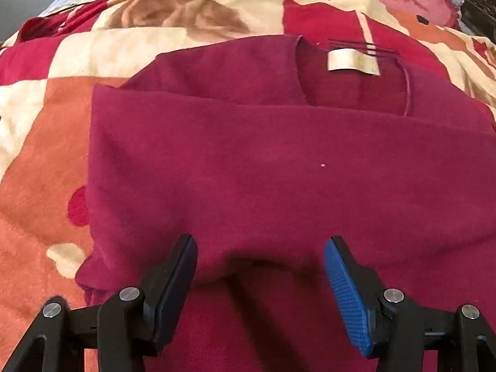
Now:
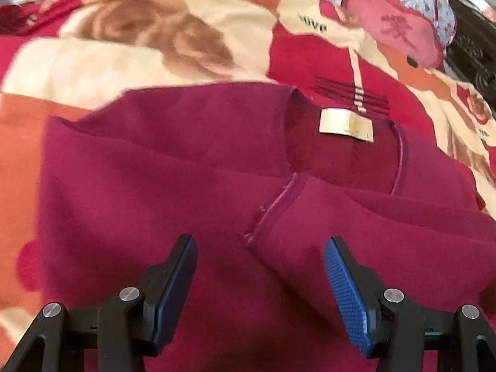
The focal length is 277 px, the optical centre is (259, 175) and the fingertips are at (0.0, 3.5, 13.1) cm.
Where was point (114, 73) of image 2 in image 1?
[147, 46]
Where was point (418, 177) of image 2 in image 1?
[428, 103]
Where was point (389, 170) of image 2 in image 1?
[398, 97]
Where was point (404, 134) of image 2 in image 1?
[409, 67]
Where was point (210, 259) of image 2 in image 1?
[235, 180]
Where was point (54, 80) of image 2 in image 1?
[95, 60]
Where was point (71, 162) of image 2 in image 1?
[116, 115]
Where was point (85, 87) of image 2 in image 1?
[123, 60]
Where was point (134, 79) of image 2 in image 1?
[164, 48]
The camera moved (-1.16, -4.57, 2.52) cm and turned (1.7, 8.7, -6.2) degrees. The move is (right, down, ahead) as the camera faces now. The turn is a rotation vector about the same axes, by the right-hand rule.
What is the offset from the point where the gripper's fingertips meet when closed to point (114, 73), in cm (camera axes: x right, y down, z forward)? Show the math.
Match in image 1: (147, 46)
Lens distortion: too large to triangulate
Estimated depth: about 18.0 cm
Right of the camera: about -11.1 cm
Down from the camera: about -7.8 cm
Offset = (right, down, depth) - fingertips = (-11.1, -7.8, 18.0) - (0.0, 3.5, 13.1) = (-11.1, -11.3, 4.9) cm
If I closed now, would that point be between the fingertips? no
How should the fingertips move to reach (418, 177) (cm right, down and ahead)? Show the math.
Match in image 1: (428, 103)
Lens distortion: too large to triangulate
Estimated depth: about 21.0 cm
Right of the camera: about 13.6 cm
Down from the camera: about 0.1 cm
Offset = (right, down, depth) - fingertips = (13.6, 0.1, 21.0) - (0.0, 3.5, 13.1) = (13.6, -3.4, 7.9) cm
If I closed now, would that point be between the fingertips? no
